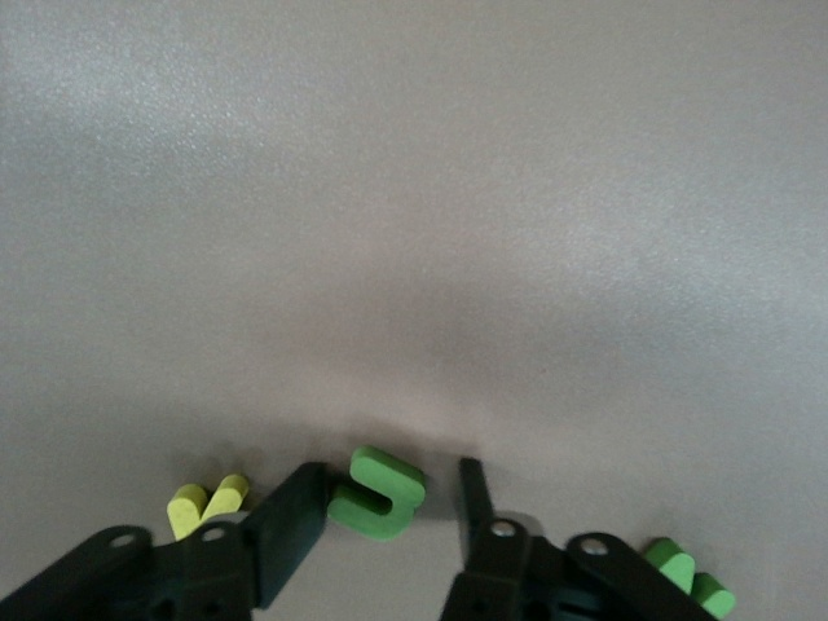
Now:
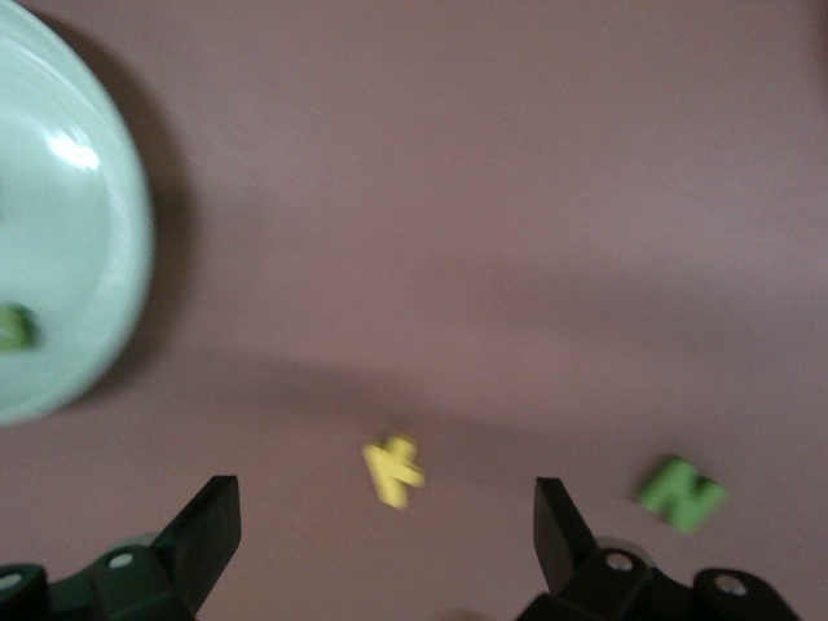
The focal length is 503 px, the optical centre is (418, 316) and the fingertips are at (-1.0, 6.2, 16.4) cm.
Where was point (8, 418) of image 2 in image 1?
out of view
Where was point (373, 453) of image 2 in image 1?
[173, 507]
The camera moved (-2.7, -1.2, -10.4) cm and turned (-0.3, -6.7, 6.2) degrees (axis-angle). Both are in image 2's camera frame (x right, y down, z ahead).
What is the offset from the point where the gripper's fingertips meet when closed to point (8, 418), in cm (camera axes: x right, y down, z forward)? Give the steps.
Match in image 1: out of view, so can't triangulate
Depth ~ 23.6 cm
Right of the camera ~ -19.4 cm
Down from the camera ~ 4.9 cm
From the fingertips = (right, down, depth) - fingertips = (-19.4, 4.9, 23.6) - (-1.0, 6.2, 16.4) = (-18.4, -1.3, 7.2) cm
Would the fingertips close on that exact spot? no
